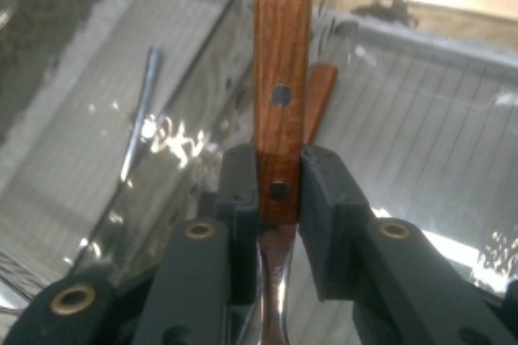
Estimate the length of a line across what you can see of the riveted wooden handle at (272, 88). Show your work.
True size ≈ 1.1 cm
Endpoints: (255, 88), (304, 88)
Size in the image = 304 - 255 = 49 px
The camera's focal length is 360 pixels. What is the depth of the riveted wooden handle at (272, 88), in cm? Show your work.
Distance from the camera = focal length × true size / size in the image = 360 × 1.1 / 49 = 8.1 cm
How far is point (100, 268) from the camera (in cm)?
16.0
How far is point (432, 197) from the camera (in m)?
0.201
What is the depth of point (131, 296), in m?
0.066
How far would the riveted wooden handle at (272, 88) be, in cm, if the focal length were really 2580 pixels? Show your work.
Distance from the camera = focal length × true size / size in the image = 2580 × 1.1 / 49 = 57.9 cm
